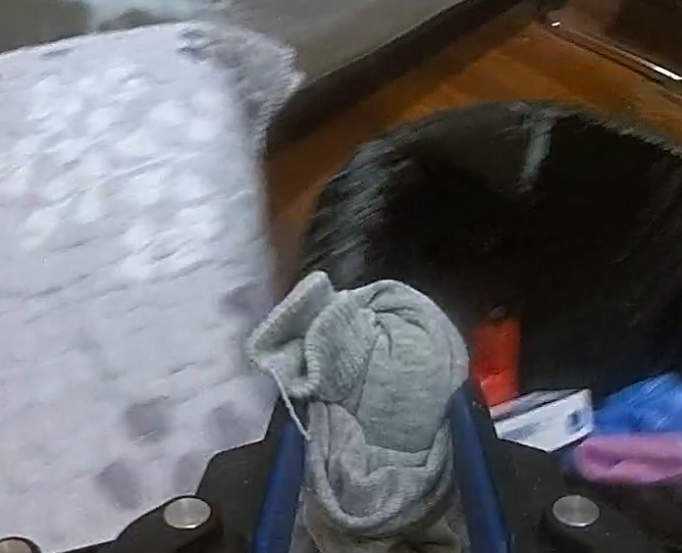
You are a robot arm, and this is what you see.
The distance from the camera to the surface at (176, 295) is 11.5 in.
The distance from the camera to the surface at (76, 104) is 14.6 in.
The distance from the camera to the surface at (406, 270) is 12.8 in.
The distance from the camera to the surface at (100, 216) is 12.5 in.
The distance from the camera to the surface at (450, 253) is 14.4 in.
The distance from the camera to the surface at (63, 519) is 8.9 in.
